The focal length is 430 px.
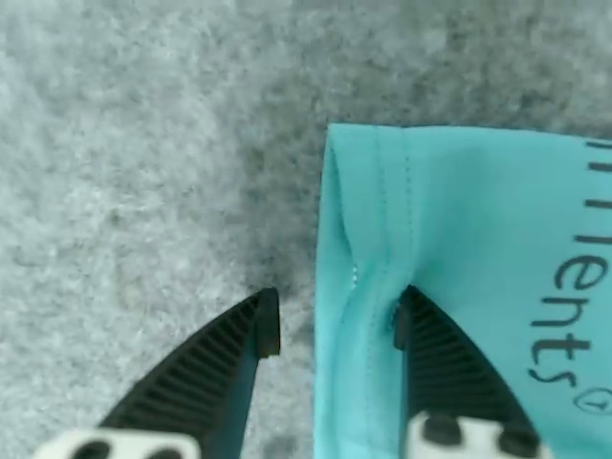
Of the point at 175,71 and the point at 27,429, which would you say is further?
the point at 27,429

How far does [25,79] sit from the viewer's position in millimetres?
109

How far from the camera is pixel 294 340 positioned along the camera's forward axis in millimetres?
132

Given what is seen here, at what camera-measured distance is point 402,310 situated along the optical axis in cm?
11.4

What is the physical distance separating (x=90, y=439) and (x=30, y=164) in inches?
3.03

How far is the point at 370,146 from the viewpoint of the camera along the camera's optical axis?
0.110m

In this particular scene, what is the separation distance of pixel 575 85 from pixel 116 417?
128mm

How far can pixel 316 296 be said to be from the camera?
4.84 inches

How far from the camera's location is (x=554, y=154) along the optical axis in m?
0.111

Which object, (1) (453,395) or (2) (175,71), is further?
(2) (175,71)

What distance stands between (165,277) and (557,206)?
108 mm

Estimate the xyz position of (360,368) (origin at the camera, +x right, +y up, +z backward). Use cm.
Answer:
(1.6, -3.9, -12.4)

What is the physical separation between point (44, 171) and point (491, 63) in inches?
4.67

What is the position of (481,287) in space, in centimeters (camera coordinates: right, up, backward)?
(4.9, -1.5, -12.0)

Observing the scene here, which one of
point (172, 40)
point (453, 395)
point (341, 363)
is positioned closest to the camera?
point (453, 395)

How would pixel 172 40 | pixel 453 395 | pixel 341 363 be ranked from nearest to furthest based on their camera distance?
1. pixel 453 395
2. pixel 172 40
3. pixel 341 363

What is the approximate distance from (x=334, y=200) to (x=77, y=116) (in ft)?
0.228

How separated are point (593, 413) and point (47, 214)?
167 mm

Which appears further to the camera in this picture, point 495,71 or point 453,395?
point 495,71

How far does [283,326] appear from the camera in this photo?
131 mm

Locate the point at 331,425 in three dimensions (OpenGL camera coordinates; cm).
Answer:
(0.8, -5.9, -13.2)

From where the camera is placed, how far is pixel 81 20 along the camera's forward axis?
104 millimetres

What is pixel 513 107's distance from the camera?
0.362 ft
